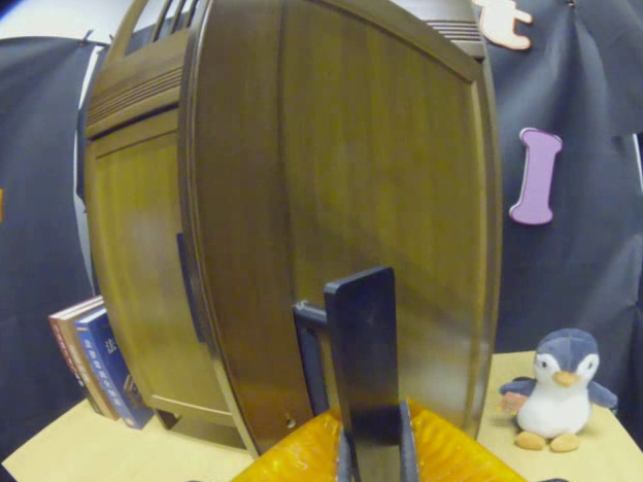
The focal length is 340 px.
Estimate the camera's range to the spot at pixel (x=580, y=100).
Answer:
About 67.4 centimetres
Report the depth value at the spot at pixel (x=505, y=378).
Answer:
About 57.7 centimetres
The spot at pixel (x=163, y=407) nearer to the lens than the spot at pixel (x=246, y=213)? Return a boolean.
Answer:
False
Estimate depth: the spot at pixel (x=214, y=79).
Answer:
About 11.9 centimetres
